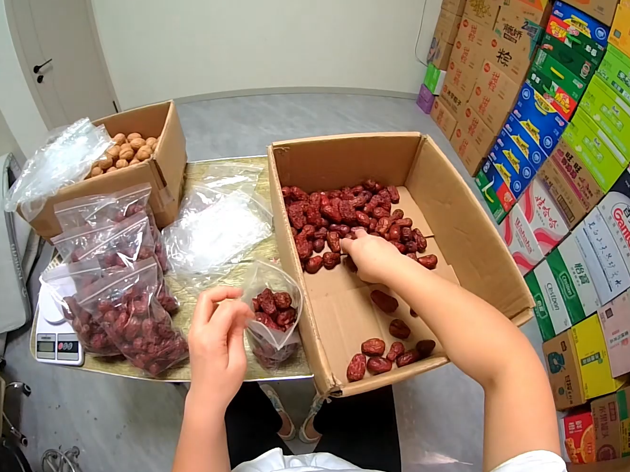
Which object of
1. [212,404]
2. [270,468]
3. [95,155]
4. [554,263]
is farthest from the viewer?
[554,263]

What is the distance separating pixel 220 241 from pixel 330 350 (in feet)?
0.973

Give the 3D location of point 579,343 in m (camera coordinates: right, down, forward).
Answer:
(1.285, 0.491, 0.895)

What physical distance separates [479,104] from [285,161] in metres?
1.854

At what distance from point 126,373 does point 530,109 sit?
6.760ft

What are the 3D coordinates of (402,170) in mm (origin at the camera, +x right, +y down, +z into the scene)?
(200, -154, 640)

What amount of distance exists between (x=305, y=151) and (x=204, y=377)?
424mm

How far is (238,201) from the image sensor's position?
0.626 m

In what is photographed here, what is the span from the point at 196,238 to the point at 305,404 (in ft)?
2.652

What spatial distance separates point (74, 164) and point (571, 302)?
6.239ft

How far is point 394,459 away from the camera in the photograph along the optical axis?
1.719 ft

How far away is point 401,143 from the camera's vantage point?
1.891 ft

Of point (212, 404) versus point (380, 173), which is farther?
point (380, 173)

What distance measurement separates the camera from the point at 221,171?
27.24 inches

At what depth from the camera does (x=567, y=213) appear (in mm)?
1036

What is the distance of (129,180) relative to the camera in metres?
0.429

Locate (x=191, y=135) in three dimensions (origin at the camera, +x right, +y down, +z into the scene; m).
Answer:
(-0.962, -0.799, 2.049)

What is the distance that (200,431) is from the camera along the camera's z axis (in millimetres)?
251

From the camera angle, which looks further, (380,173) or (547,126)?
(547,126)

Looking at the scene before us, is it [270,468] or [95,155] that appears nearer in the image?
[270,468]

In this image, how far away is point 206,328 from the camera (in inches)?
10.26

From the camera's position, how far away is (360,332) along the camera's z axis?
0.465m

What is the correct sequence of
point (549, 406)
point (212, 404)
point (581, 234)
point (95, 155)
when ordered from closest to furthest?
point (549, 406) < point (212, 404) < point (95, 155) < point (581, 234)
